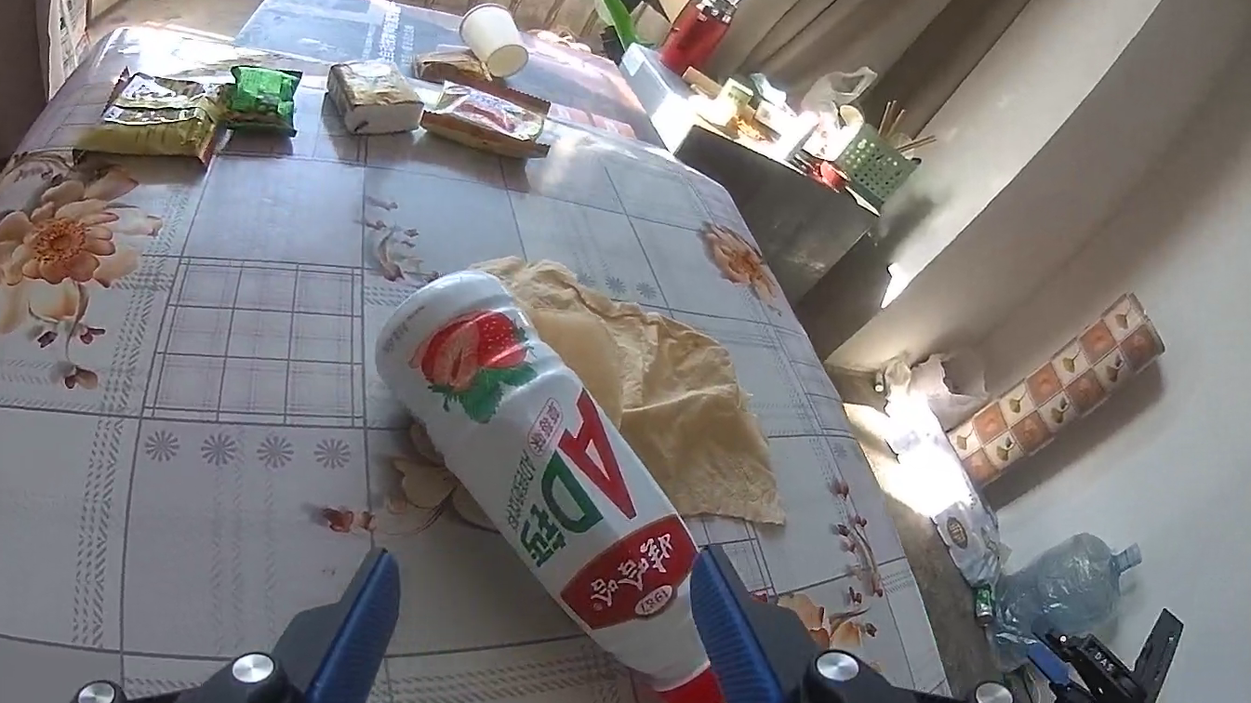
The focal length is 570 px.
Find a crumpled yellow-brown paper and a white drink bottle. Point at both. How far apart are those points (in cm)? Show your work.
Crumpled yellow-brown paper: pixel (685, 402), depth ≈ 29.5 cm
White drink bottle: pixel (536, 467), depth ≈ 19.6 cm
Offset across the image ≈ 8.0 cm
Depth offset = 29.5 - 19.6 = 9.9 cm
Distance = √(offset across the image² + depth offset²) = √(8.0² + 9.9²) = 12.7 cm
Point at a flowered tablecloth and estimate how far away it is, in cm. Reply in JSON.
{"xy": [173, 420], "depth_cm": 20.0}
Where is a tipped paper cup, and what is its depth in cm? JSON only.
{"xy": [494, 39], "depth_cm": 55.8}
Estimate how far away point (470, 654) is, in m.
0.204
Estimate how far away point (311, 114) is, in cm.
34.5
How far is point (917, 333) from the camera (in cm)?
131.7
